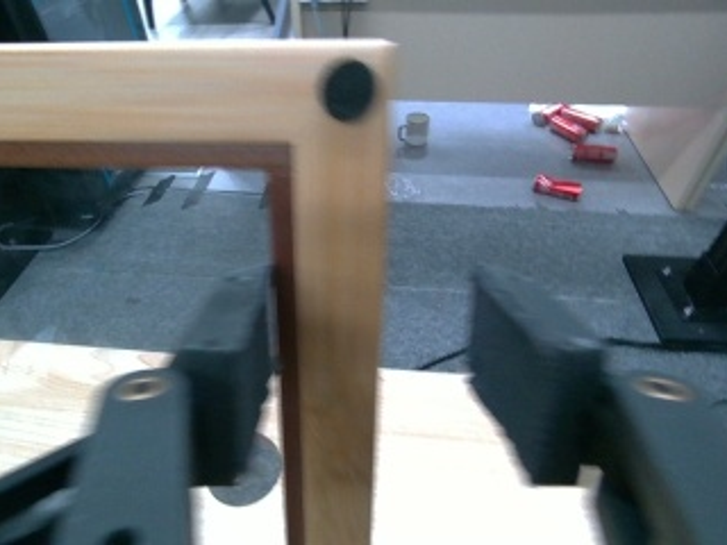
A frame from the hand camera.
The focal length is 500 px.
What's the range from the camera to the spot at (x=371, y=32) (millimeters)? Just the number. 1317
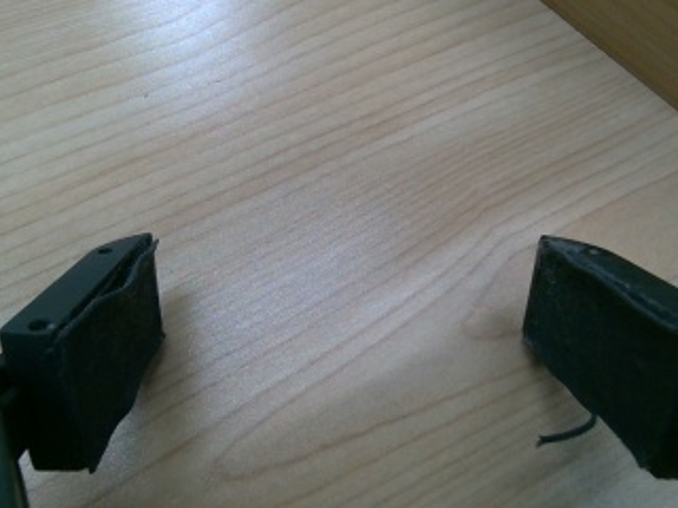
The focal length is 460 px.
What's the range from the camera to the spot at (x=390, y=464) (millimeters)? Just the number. 94
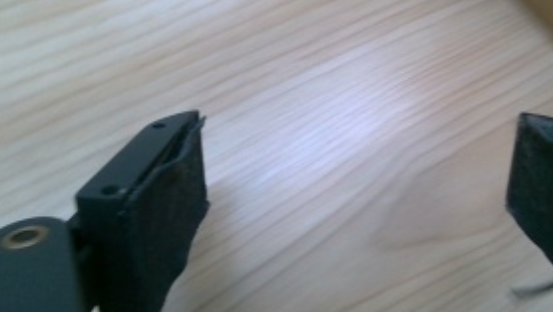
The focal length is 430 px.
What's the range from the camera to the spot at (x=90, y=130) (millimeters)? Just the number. 126
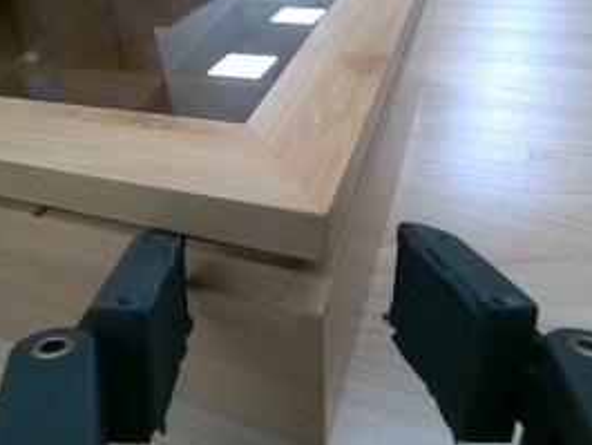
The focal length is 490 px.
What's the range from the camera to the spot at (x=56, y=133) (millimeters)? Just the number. 97
